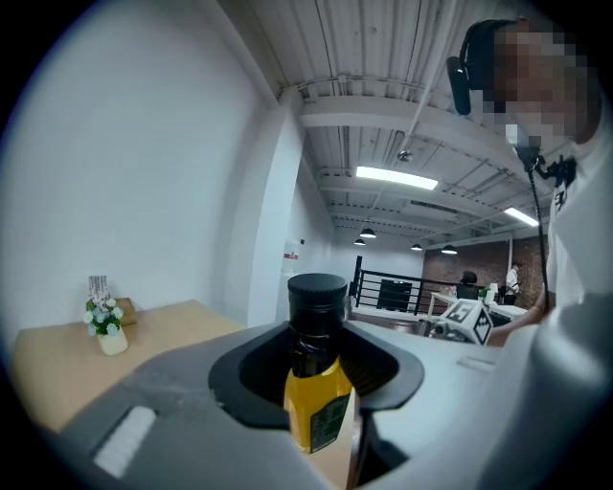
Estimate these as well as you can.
Q: Identify the one closer to the camera: the spot at pixel 184,306 or the spot at pixel 283,245.
A: The spot at pixel 184,306 is closest.
Q: Camera-to-spot at pixel 385,210 range? I need it in m.
A: Estimated at 4.31 m.
Q: Judging from the image, how far is the spot at pixel 260,122 from the spot at pixel 186,258? I need it in m.
A: roughly 1.37 m
